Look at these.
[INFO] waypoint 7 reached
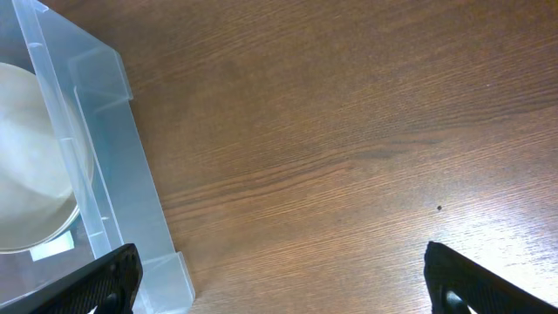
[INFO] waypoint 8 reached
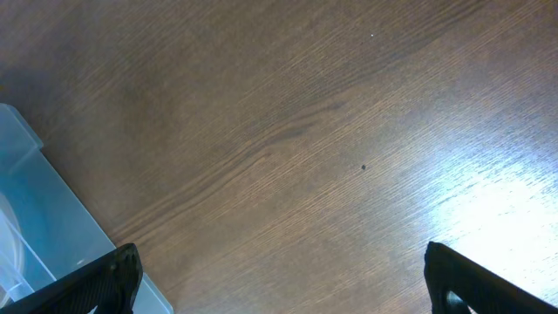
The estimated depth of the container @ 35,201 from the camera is 36.1 cm.
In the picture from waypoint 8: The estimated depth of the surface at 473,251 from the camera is 31.5 cm.
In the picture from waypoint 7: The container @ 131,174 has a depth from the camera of 36.7 cm.
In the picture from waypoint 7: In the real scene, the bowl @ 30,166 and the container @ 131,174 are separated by 12.9 cm, point to point.
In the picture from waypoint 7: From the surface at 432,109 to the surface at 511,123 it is 8.1 cm.
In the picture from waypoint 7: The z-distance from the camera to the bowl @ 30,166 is 36.2 cm.
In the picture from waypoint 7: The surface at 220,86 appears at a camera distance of 34.6 cm.
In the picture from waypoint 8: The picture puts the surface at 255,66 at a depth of 31.7 cm.
